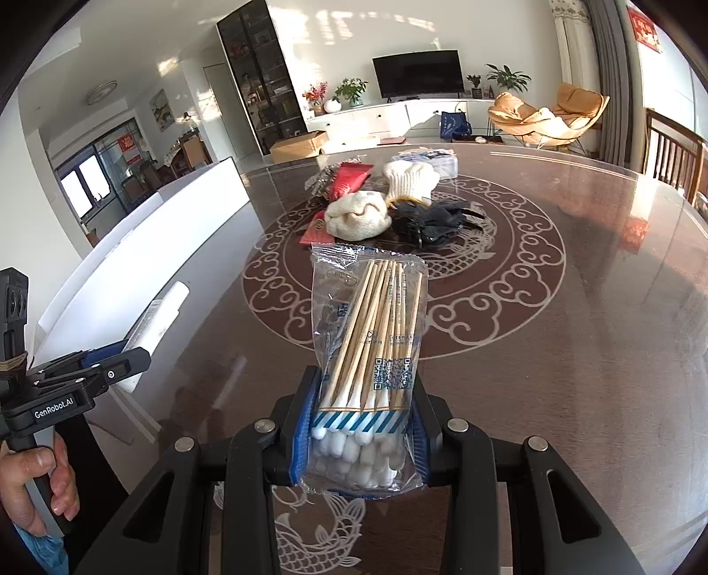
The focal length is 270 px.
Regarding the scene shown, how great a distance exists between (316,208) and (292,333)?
0.217 metres

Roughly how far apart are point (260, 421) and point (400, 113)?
2.893 m

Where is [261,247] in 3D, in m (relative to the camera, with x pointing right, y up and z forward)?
(-0.118, 0.069, 0.313)

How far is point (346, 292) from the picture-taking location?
121mm

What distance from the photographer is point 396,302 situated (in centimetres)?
11.6

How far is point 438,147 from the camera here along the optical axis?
1.497ft

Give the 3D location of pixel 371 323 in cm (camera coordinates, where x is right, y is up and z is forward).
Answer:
(0.5, -0.8, 11.0)

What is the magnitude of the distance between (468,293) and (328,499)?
0.165 m

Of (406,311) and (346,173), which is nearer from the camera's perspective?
(406,311)

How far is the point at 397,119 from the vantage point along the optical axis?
2.256 metres

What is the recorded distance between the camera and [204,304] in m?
0.259

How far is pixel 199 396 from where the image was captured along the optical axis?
17.7 cm

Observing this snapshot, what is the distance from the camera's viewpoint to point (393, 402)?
0.093 meters

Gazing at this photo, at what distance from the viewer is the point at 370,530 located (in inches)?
3.94

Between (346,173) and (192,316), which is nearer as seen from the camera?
(192,316)

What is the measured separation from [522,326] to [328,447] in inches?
5.69

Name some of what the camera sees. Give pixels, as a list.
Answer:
- clear plastic case (431, 159)

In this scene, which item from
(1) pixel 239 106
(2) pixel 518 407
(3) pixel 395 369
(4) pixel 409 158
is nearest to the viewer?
(3) pixel 395 369
